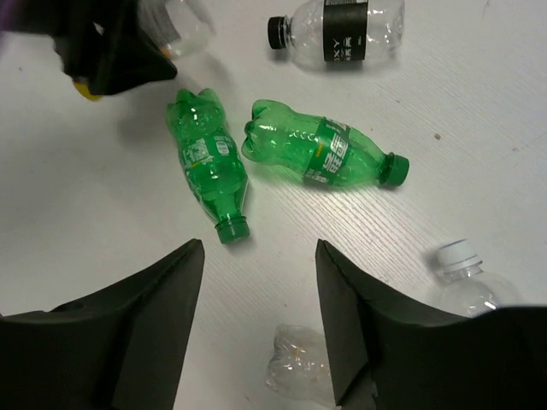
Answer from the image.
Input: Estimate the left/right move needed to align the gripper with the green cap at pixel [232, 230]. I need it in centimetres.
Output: Roughly 3.3 centimetres left for the green cap at pixel [232, 230].
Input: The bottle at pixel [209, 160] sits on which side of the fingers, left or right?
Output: Should be left.
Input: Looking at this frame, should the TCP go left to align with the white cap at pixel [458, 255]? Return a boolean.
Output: false
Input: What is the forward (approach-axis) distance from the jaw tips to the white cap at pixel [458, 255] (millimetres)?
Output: About 65 millimetres, forward only.
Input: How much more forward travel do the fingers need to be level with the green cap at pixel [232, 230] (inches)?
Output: Approx. 4.0 inches.
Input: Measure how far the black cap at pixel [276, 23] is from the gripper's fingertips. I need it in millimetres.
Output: About 290 millimetres straight-line.
